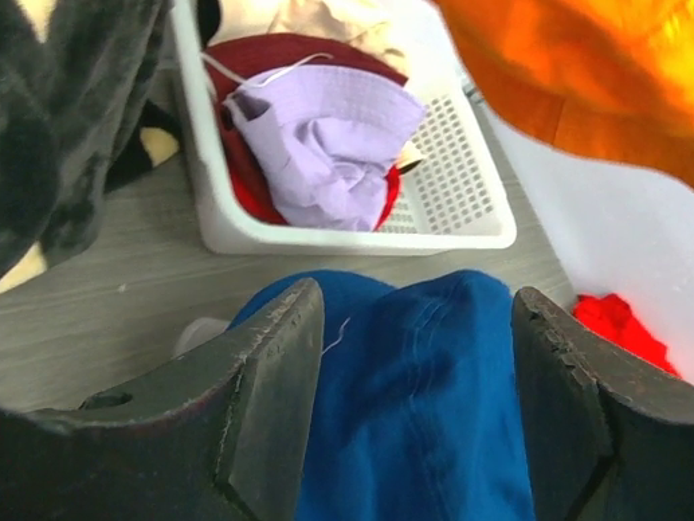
Which direction, right or left, would the lilac hat at x=324, y=136 need to go to end up on the other side of the blue hat at x=431, y=424 as seen by the camera?
right

If the blue hat at x=431, y=424 is pushed straight away from the lilac hat at x=324, y=136, which way does the blue hat at x=431, y=424 slide in the image, left or right?
right

